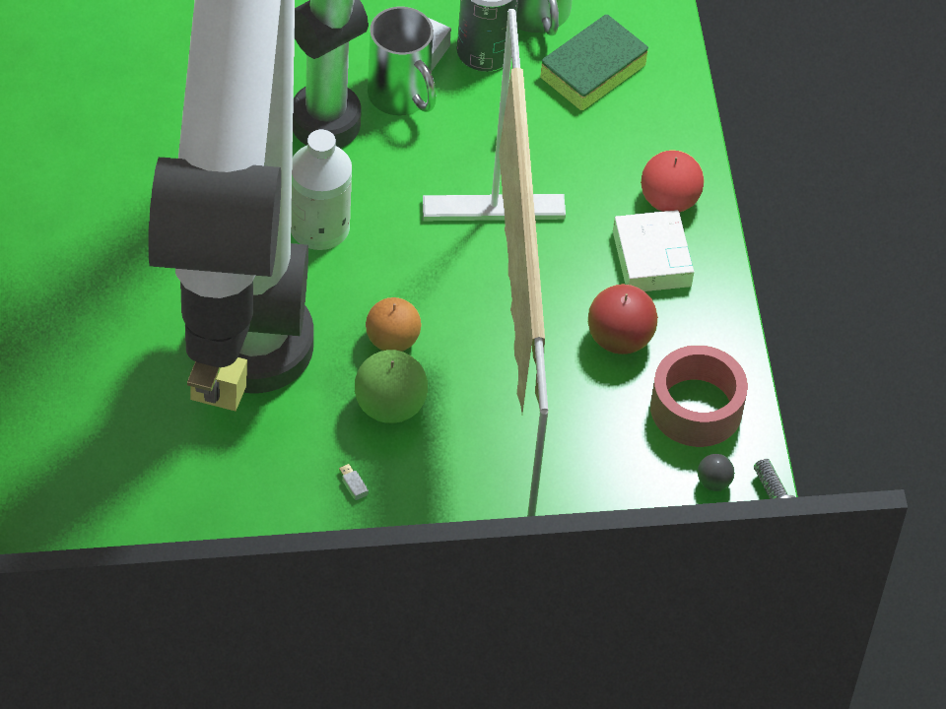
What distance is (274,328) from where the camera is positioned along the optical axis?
3518mm

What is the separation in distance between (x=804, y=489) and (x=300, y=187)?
979 mm

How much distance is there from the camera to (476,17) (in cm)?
379.5

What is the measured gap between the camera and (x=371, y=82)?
3809 mm

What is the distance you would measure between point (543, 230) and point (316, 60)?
31.8cm

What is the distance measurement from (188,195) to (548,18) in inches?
42.41

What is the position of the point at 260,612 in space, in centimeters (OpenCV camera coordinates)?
(-19.9, 24.2, 312.5)

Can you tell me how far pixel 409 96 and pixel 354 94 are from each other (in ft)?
0.21

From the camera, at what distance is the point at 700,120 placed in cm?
384.7

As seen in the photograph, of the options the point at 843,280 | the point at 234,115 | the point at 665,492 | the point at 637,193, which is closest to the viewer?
the point at 234,115

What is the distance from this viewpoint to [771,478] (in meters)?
3.54

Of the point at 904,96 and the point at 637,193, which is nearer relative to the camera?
the point at 637,193

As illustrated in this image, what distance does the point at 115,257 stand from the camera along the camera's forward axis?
12.108 ft

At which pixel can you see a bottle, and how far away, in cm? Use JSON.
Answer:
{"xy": [320, 193], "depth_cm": 362.8}

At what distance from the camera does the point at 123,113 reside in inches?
149.98

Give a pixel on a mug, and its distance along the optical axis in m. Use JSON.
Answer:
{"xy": [401, 62], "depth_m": 3.752}

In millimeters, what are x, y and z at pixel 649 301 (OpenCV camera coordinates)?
(192, -57, 3618)

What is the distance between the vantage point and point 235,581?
10.087ft

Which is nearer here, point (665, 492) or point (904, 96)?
point (665, 492)
